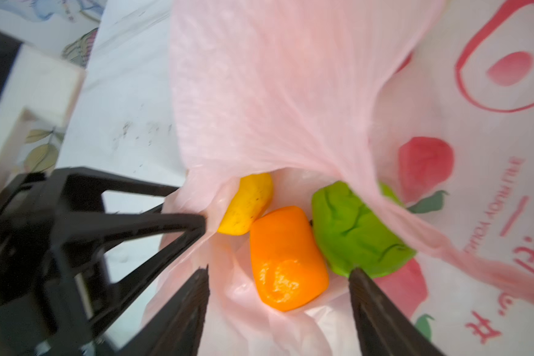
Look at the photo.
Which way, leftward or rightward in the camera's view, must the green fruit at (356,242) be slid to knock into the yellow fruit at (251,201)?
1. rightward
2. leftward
2
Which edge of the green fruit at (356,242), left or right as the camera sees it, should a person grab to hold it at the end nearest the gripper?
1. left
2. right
1
